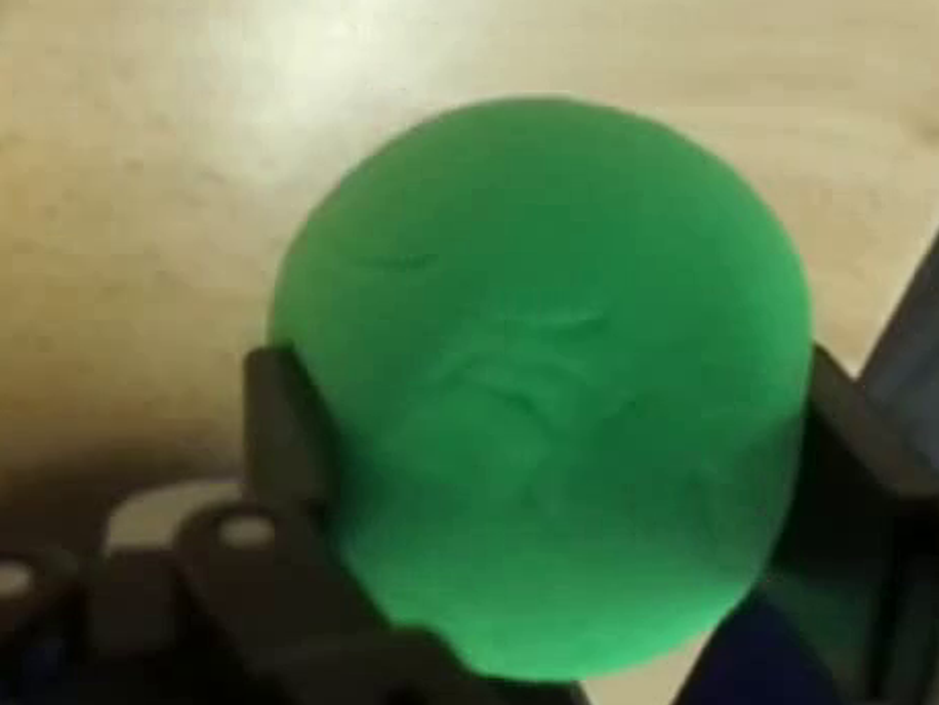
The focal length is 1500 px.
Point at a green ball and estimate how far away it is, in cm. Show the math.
Location: (544, 384)
Endpoints: (341, 456), (810, 301)
Span in the image = √((810 - 341)² + (456 - 301)²) = 494 px
Real span ≈ 4.9 cm
Distance = focal length · real span / span in the image = 1500 · 4.9 / 494 = 14.9 cm
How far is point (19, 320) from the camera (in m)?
0.244
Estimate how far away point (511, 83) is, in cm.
25.6
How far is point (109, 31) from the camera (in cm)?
22.5
